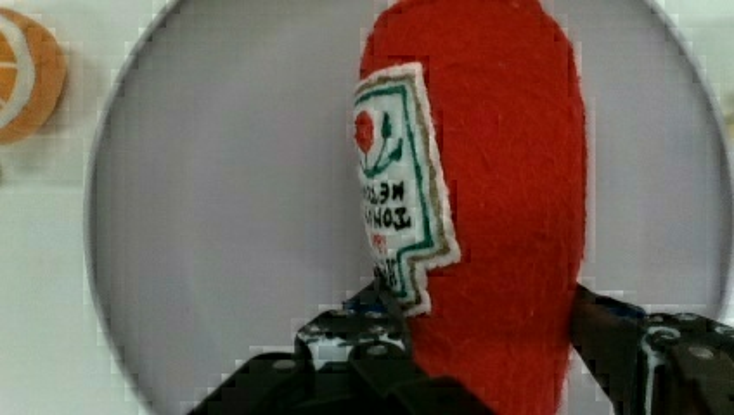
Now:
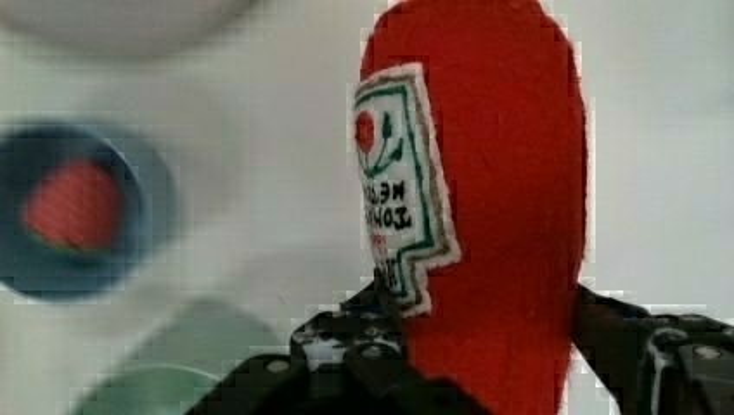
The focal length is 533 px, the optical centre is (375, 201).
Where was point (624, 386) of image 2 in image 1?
on the gripper
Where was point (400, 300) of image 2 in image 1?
on the gripper
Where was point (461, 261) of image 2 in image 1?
moved
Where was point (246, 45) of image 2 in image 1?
out of view
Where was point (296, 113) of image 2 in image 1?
out of view
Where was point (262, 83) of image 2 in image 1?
out of view
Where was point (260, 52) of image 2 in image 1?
out of view
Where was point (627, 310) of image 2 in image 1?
on the gripper
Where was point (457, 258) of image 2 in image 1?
moved
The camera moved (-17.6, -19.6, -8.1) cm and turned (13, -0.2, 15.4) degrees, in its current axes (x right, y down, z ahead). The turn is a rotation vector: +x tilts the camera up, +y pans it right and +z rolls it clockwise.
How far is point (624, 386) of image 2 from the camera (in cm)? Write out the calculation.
Match in image 1: it moves with the camera, so can't triangulate
Estimated depth ≈ 12.9 cm
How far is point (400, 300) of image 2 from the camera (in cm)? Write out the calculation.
Match in image 1: it moves with the camera, so can't triangulate
Estimated depth ≈ 14.2 cm
